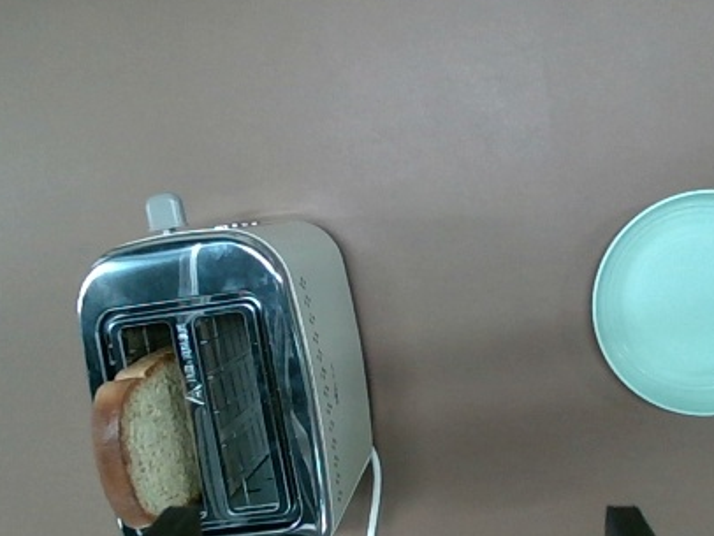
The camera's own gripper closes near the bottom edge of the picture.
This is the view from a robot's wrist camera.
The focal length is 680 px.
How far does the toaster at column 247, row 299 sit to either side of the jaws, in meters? left by 0.124 m
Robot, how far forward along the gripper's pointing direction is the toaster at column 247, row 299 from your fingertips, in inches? 11.2 in
